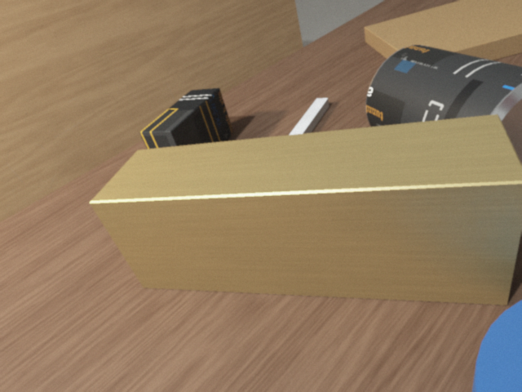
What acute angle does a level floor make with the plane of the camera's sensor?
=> about 55°
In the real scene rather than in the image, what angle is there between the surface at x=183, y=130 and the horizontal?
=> about 90°
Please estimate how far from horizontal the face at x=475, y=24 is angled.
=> about 0°
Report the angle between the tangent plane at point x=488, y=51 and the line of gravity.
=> about 0°
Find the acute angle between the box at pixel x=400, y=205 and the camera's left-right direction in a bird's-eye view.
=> about 15°
